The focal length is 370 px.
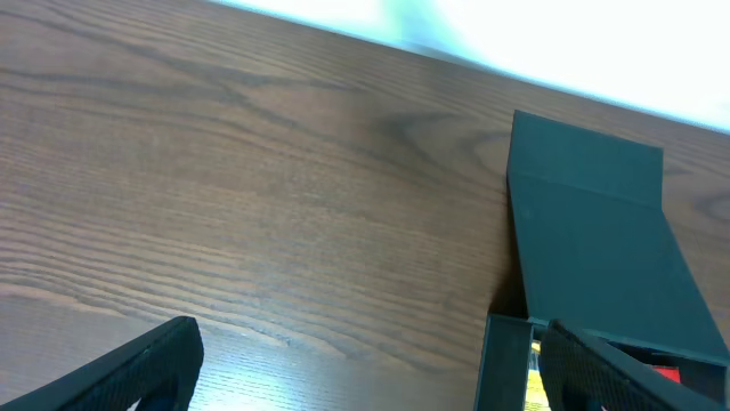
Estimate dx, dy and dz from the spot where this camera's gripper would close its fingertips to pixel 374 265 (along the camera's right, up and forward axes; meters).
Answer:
(0.008, -0.029, 0.299)

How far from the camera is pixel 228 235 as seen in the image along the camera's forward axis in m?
0.38

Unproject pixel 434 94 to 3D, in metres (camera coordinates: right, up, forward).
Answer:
(0.079, 0.133, 0.441)

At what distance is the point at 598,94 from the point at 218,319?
521mm

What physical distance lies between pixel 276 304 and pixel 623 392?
0.34 metres

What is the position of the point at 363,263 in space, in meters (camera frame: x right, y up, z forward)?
(-0.005, -0.060, 0.393)

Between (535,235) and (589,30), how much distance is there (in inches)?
8.77

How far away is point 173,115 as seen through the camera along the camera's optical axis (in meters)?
0.40

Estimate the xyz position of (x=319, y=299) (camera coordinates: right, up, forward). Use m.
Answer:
(-0.049, -0.096, 0.380)

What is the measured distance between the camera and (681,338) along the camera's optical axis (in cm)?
34.1

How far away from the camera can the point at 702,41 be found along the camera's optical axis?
0.37 m

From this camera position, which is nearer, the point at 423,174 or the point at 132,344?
the point at 132,344

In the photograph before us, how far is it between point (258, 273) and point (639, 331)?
0.37 m

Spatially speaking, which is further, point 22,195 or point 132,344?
point 22,195

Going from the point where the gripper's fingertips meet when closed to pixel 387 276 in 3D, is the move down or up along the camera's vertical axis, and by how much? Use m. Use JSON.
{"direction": "down", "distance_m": 0.041}

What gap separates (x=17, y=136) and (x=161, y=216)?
166mm

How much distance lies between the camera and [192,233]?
376 mm

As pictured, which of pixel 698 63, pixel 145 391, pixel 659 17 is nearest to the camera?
pixel 145 391

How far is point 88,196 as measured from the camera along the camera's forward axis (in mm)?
370

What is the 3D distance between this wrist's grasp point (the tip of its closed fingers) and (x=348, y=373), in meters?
0.31

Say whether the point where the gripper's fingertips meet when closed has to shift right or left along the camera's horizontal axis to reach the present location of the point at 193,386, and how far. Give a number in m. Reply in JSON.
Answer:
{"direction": "left", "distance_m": 0.043}

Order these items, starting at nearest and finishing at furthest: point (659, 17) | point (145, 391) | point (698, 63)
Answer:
1. point (145, 391)
2. point (659, 17)
3. point (698, 63)

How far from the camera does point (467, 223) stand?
416mm

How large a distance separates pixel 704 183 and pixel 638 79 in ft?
0.54

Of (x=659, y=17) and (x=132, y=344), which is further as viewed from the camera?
(x=659, y=17)

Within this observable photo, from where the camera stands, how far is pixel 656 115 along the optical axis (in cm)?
47.7

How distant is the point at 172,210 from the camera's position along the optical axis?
14.88 inches
